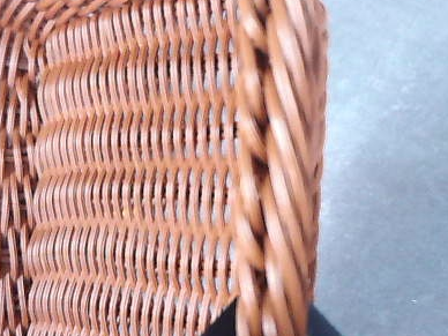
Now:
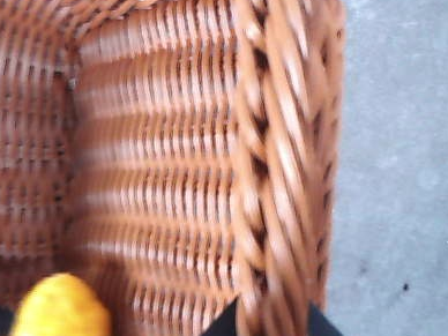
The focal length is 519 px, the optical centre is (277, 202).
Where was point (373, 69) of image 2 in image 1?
[320, 254]
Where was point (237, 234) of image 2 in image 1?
moved
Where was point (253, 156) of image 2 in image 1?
moved
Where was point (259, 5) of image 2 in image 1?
moved
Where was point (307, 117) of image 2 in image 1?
moved
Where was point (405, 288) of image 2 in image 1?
out of view
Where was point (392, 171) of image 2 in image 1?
hidden
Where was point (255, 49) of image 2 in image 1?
moved
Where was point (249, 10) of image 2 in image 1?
moved
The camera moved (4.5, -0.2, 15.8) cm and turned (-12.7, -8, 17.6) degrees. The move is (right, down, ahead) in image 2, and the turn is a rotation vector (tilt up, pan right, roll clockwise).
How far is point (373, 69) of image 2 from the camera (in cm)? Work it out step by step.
Same point in image 1: (320, 254)
Lens distortion: small
Without the rotation = (320, 254) rotated by (12.7, 8, -17.6) degrees = (390, 113)
Parallax in y = 113 - 69 = 44 px
Pixels from centre = 113 - 202 = -89 px
Depth = (focal length · move down - pixels from centre · move ahead) / parallax = (519 · (-0.2) - (-89) · 15.8) / 44 = (-103.8 - (-1406.2)) / 44 = 1302.4 / 44 = 29.6 cm
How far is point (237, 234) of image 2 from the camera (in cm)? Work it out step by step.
Same point in image 1: it moved, so can't triangulate
Depth by eye ≈ 9.7 cm
